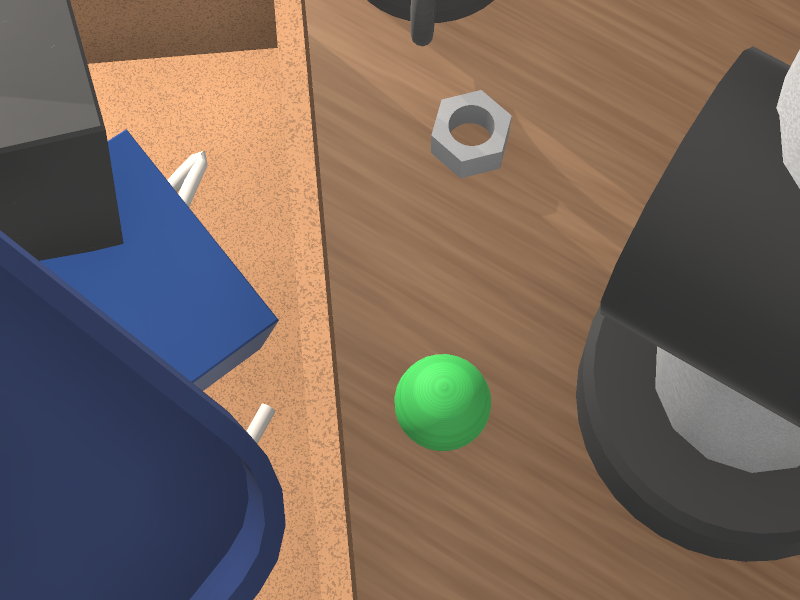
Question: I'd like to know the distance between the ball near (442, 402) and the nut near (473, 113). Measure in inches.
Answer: About 5.9 in

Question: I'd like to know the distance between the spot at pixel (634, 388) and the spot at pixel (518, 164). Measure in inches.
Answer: About 5.1 in

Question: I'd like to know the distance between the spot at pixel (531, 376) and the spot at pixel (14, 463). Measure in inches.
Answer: About 9.2 in

